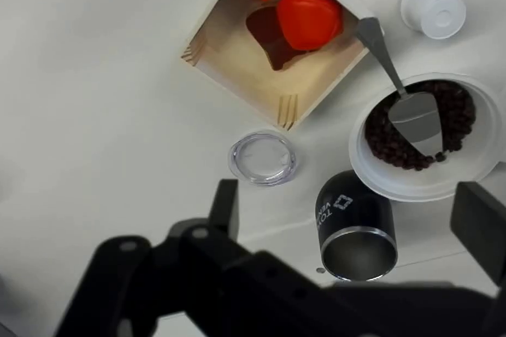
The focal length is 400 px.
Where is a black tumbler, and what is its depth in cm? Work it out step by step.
Location: (353, 198)
Endpoints: (317, 231), (393, 221)
Apparent size = √((393 − 317)² + (231 − 221)²) = 77 px
True size ≈ 8.2 cm
Depth = focal length × true size / apparent size = 400 × 8.2 / 77 = 42.6 cm
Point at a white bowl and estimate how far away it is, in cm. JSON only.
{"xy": [484, 153], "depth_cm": 42.3}
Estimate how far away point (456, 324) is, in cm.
8.4
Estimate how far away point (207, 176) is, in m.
0.515
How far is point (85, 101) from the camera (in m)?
0.462
